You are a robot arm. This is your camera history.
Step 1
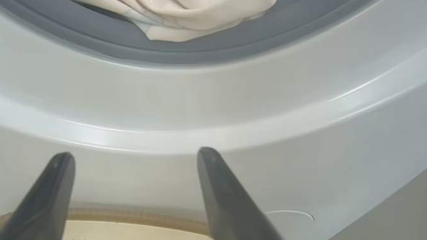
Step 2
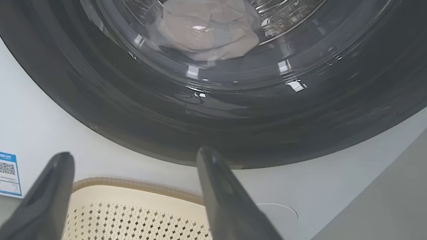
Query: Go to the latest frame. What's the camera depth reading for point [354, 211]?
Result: Approximately 710 mm.
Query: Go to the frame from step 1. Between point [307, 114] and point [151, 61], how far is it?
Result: Approximately 126 mm.
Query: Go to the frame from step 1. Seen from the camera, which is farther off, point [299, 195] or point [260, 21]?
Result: Point [299, 195].
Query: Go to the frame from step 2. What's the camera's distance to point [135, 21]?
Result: Approximately 331 mm.
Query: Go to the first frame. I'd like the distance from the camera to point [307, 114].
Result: Approximately 254 mm.
